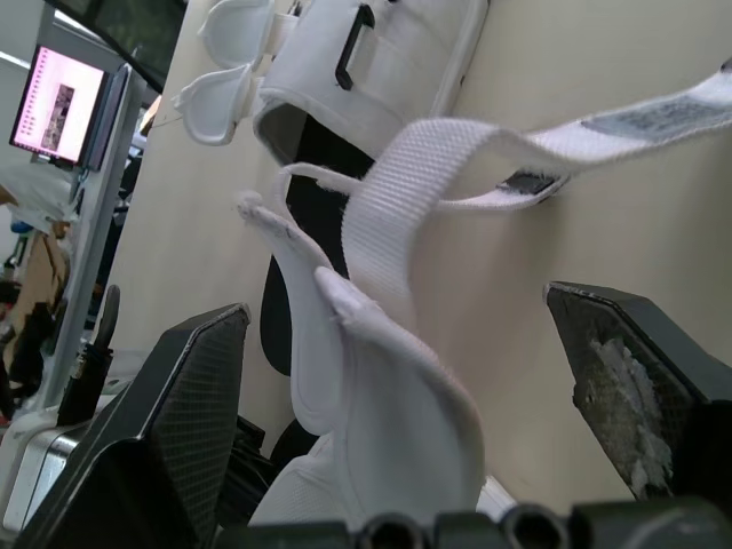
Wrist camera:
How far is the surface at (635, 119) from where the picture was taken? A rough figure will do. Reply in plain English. About 0.11 m.
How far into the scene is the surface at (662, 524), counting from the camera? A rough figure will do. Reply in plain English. It's roughly 0.05 m from the lens.
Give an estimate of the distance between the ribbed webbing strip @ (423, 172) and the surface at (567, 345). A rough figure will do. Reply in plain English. My estimate is 0.05 m.
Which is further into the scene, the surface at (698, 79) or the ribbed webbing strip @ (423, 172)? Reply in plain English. The surface at (698, 79) is the more distant one.
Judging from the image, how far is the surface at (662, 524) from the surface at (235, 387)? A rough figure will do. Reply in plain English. 0.08 m or so.
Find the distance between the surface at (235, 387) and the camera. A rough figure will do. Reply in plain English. Roughly 0.09 m from the viewpoint.
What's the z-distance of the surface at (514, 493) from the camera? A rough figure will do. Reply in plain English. It's roughly 0.14 m from the lens.
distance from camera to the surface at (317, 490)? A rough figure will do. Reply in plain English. The surface at (317, 490) sits about 0.16 m away.
